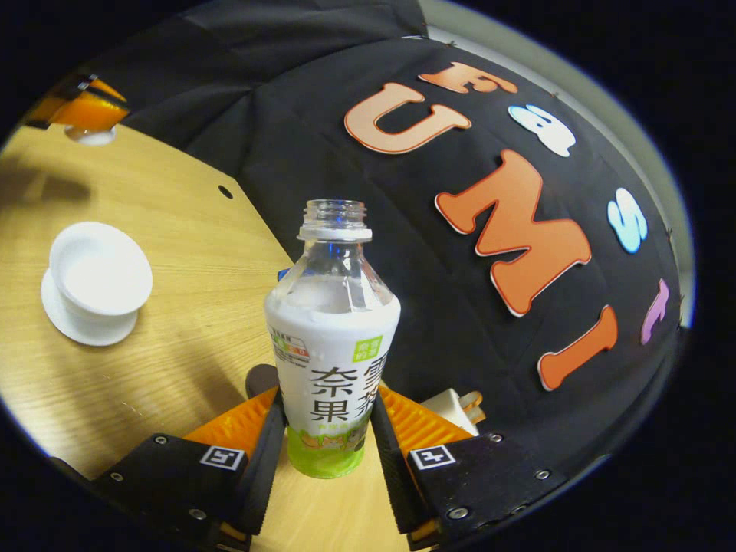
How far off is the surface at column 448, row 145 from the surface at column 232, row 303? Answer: That's roughly 63.6 cm.
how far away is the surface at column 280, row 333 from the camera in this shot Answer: Estimated at 8.6 cm.
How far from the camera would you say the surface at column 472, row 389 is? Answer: 51.9 cm or so.
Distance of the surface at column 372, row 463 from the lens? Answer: Approximately 28.6 cm.
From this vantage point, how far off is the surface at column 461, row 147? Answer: I'd say 52.8 cm.
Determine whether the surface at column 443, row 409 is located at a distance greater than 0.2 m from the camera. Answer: yes
